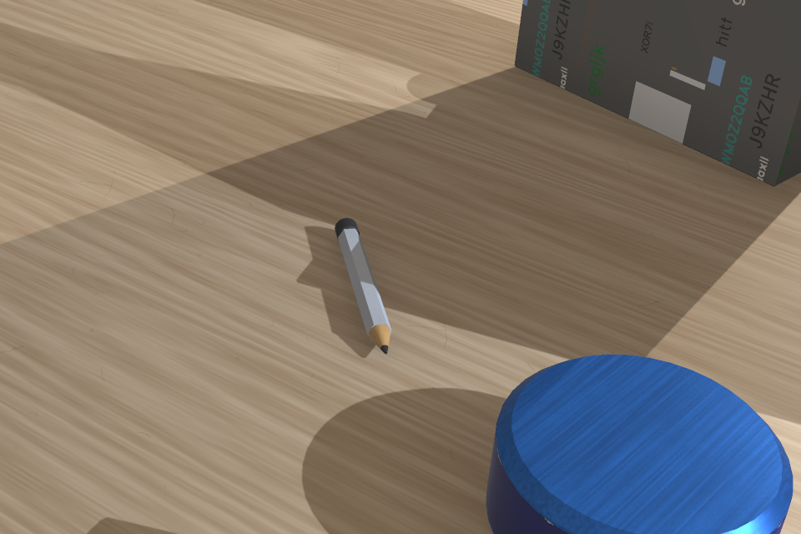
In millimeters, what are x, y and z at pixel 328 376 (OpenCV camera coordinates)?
(-25, 38, 388)

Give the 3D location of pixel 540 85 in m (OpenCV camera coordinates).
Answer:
(0.076, -0.099, 0.607)

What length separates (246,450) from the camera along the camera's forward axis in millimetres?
355

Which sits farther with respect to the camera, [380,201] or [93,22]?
[93,22]

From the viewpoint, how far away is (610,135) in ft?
1.842

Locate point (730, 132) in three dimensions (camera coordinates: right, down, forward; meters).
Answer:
(0.158, -0.065, 0.534)

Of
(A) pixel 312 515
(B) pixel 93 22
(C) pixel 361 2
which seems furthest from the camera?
(C) pixel 361 2

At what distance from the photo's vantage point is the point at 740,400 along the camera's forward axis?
1.105 ft

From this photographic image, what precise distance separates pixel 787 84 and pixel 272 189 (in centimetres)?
23.7

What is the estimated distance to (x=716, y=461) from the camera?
1.028ft

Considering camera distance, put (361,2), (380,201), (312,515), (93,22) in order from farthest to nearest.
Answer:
(361,2)
(93,22)
(380,201)
(312,515)

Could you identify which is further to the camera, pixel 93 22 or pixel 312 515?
pixel 93 22

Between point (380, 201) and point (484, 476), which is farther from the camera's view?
point (380, 201)

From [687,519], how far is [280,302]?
18.5 centimetres

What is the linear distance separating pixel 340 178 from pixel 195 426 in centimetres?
17.5

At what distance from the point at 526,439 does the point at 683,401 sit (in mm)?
53

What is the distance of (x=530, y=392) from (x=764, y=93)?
25.1cm

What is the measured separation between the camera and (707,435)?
0.323m

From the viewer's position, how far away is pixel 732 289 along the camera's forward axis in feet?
1.480

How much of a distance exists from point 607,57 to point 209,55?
0.215 metres

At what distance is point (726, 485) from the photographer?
306 millimetres

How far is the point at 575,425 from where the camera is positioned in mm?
322

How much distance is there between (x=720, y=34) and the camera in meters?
0.520
